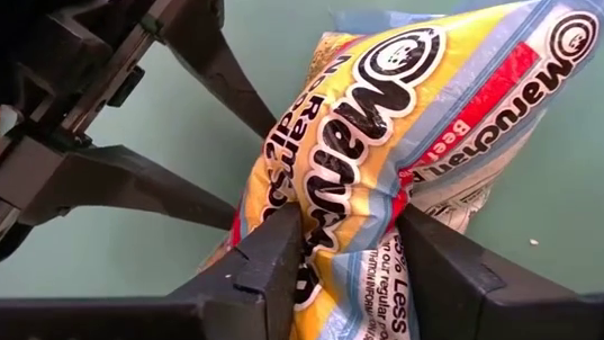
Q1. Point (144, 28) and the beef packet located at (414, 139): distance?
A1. roughly 104 millimetres

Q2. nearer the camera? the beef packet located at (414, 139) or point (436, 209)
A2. It looks like the beef packet located at (414, 139) is nearer.

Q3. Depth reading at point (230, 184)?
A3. 185 millimetres from the camera.

